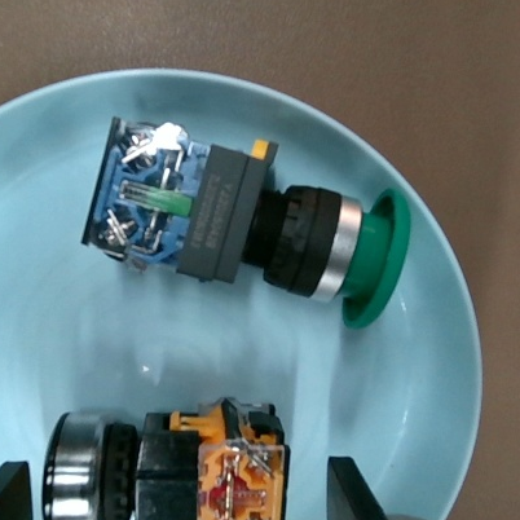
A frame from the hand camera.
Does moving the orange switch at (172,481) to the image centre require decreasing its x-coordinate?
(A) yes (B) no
(B) no
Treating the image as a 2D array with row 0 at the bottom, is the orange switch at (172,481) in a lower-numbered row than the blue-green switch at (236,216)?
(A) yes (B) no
(A) yes
